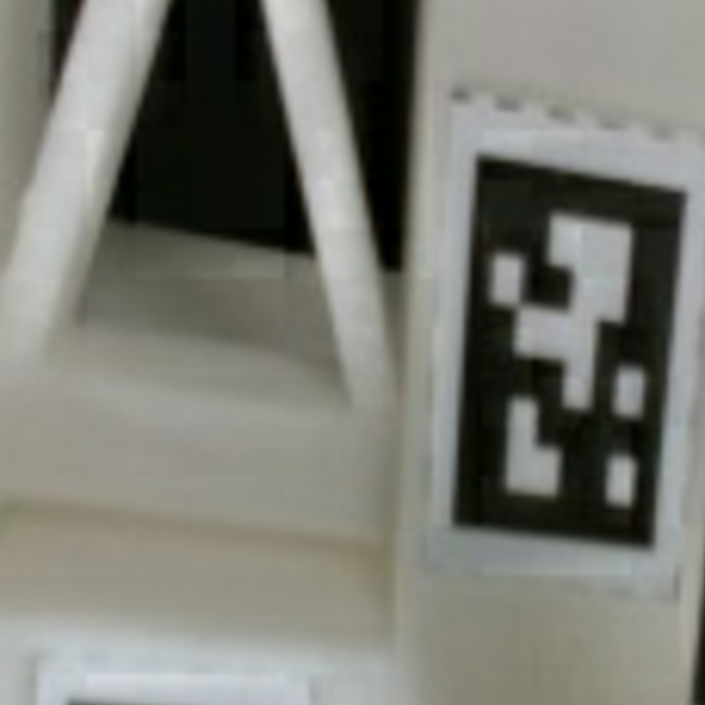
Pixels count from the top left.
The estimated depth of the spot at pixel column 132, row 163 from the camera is 18.7 cm.
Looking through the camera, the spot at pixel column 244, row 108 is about 18.5 cm away.
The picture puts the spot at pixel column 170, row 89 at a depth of 18.5 cm.
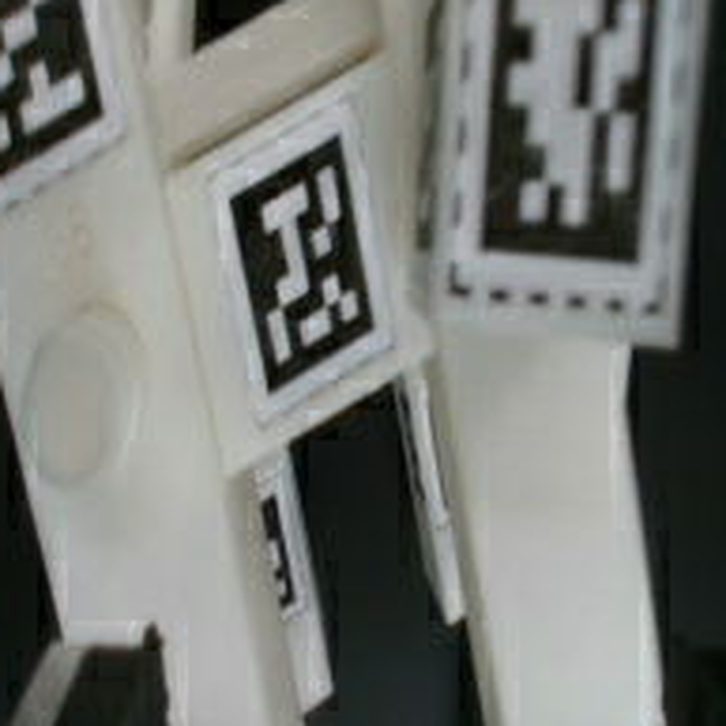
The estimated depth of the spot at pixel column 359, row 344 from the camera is 11.0 cm.
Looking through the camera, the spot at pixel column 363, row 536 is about 21.1 cm away.
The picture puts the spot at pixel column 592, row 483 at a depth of 11.4 cm.
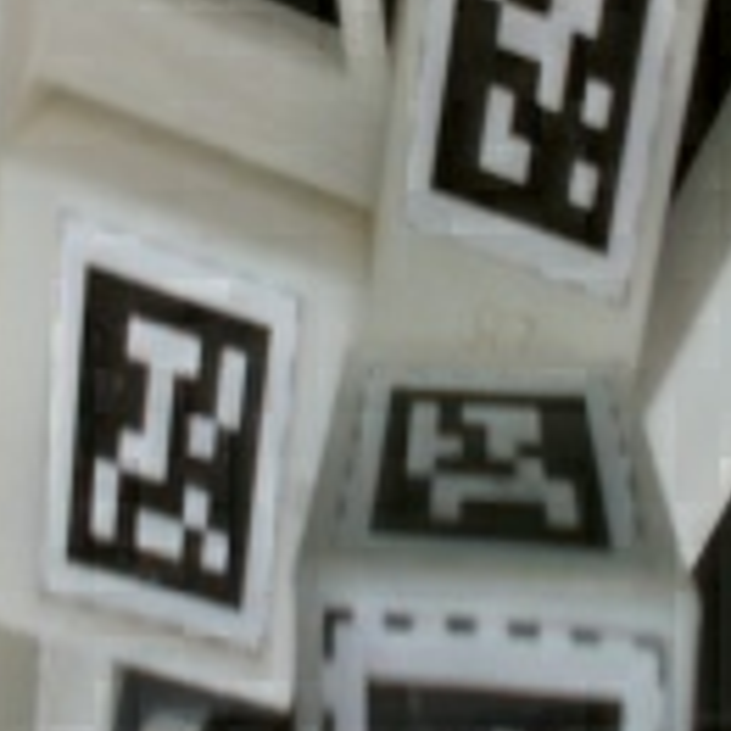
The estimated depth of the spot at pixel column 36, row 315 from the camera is 10.2 cm.
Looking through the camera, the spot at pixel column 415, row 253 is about 10.0 cm away.
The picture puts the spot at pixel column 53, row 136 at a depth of 10.2 cm.
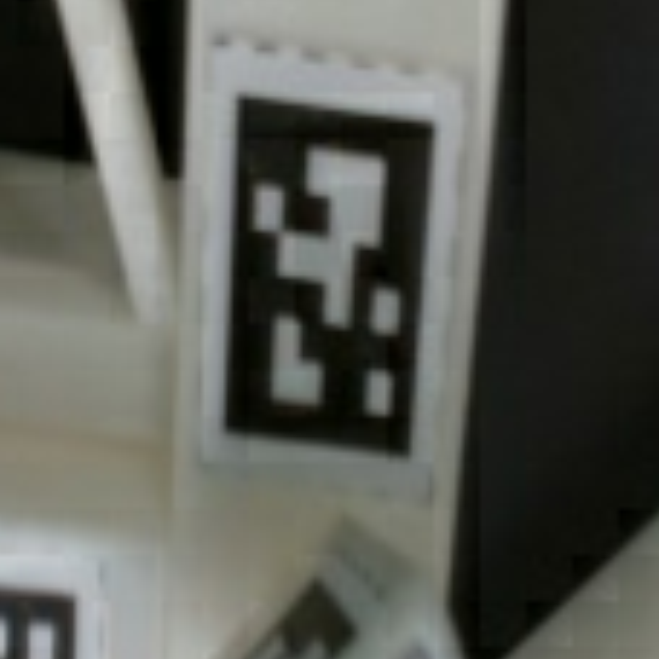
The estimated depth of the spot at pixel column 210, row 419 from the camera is 9.0 cm.
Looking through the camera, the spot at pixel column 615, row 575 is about 21.0 cm away.
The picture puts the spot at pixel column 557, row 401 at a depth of 20.4 cm.
